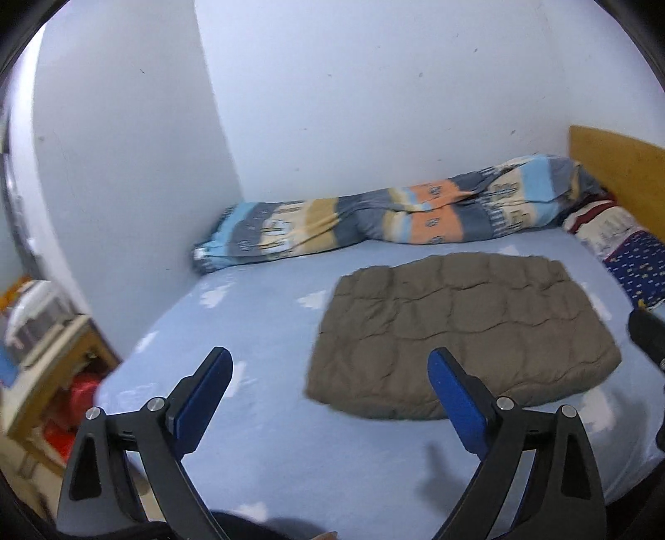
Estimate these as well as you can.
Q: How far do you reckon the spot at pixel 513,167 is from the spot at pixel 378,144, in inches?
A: 25.1
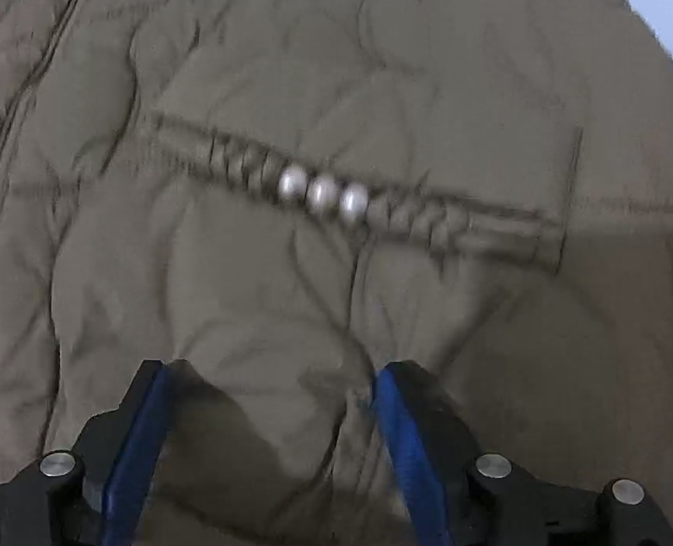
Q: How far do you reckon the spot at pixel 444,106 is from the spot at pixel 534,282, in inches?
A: 2.3
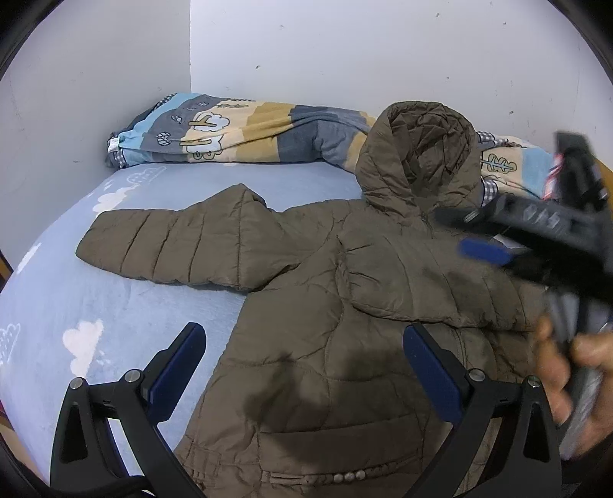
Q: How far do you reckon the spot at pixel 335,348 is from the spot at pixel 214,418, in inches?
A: 5.1
